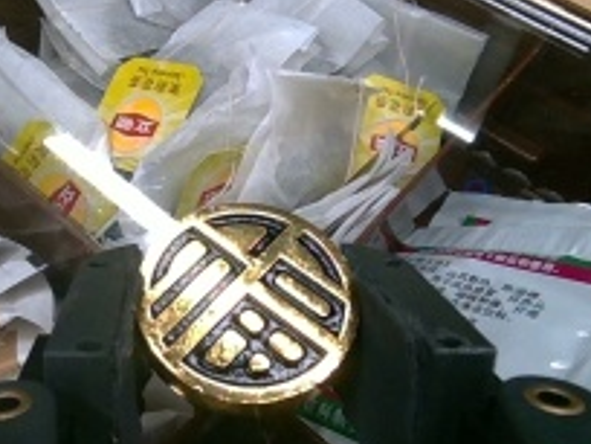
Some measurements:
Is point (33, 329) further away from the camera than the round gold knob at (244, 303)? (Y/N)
Y.
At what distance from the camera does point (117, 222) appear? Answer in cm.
Approximately 14.0 cm.
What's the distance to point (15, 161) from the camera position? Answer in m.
That's 0.150 m.
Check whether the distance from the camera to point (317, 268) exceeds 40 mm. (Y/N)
Y.
